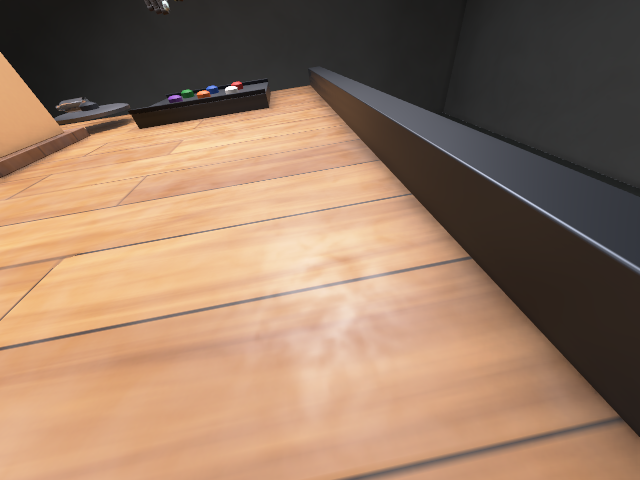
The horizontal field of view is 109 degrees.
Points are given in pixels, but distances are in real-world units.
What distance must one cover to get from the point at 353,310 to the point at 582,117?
8.065ft

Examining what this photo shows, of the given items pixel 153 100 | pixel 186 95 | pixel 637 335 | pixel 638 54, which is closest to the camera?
pixel 637 335

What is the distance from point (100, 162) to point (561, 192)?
27.63 inches

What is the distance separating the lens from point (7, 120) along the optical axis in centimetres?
51.3

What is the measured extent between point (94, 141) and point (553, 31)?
281.6cm

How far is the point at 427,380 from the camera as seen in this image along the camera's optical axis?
116 mm

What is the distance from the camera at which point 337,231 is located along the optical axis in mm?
215

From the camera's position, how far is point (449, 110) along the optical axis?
2.855 meters

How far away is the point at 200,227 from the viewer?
0.247m

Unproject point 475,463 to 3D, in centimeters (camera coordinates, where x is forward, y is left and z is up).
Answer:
(9.3, -6.3, -9.1)

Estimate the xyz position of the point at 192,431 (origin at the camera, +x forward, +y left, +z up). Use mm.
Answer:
(112, 63, -94)

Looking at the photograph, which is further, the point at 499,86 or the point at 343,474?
the point at 499,86

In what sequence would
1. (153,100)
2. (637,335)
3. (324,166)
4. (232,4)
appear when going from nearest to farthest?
1. (637,335)
2. (324,166)
3. (232,4)
4. (153,100)

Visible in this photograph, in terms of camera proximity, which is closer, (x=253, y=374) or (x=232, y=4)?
(x=253, y=374)

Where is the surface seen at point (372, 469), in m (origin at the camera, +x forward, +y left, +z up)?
(0.095, -0.022, -0.096)

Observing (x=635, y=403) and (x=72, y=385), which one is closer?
(x=635, y=403)

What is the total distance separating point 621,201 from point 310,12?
305.0cm

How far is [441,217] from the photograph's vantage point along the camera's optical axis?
7.87 inches

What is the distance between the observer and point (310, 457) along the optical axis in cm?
10.0

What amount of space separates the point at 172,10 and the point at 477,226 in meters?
3.183

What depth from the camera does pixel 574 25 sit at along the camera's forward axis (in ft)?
5.010

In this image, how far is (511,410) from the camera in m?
0.104

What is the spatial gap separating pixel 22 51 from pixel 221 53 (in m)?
1.765
